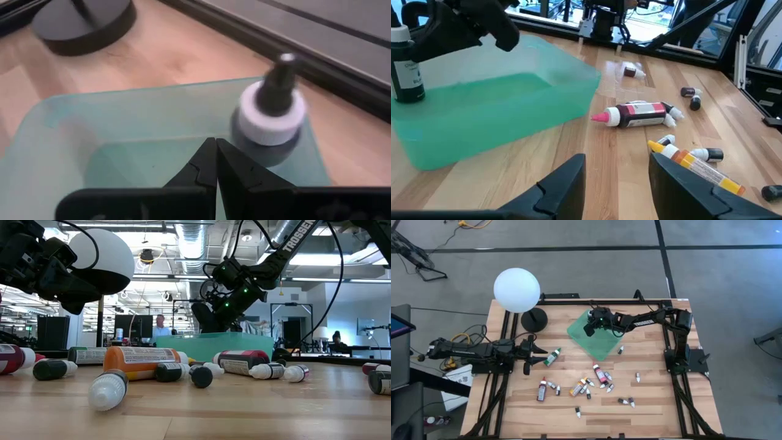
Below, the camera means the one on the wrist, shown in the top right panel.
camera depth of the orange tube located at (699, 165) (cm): 28
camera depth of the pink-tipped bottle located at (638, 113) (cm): 37
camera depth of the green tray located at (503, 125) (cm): 28
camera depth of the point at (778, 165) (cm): 36
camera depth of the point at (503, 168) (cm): 27
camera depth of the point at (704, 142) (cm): 38
